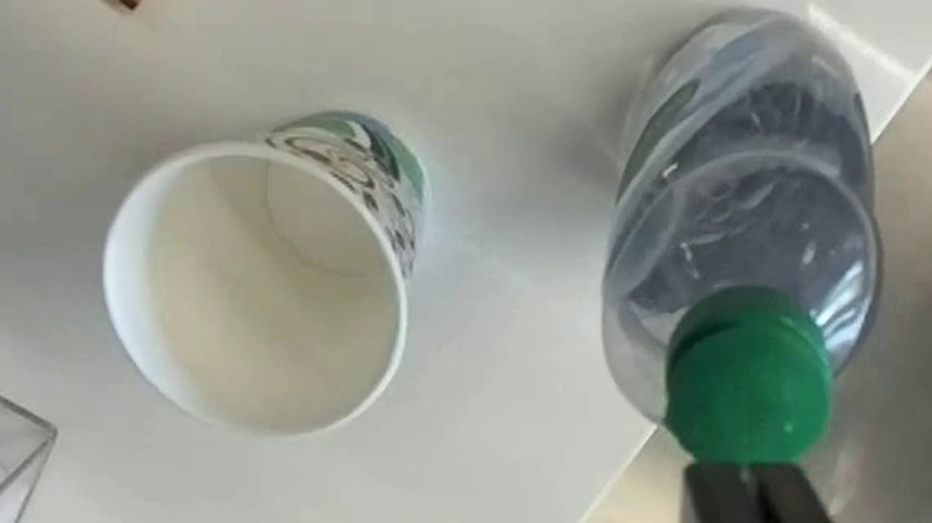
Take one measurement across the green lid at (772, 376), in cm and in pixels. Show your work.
Real size ≈ 3.0 cm
Endpoints: (667, 376), (831, 376)
Size in pixels = 831 − 667 = 164 px
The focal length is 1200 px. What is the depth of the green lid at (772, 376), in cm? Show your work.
Depth = focal length × real size / size in pixels = 1200 × 3.0 / 164 = 22.0 cm
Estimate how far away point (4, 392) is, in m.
0.50
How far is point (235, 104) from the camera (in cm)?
43.1
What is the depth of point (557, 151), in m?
0.43
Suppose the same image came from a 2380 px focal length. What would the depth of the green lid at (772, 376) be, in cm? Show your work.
Depth = focal length × real size / size in pixels = 2380 × 3.0 / 164 = 43.5 cm
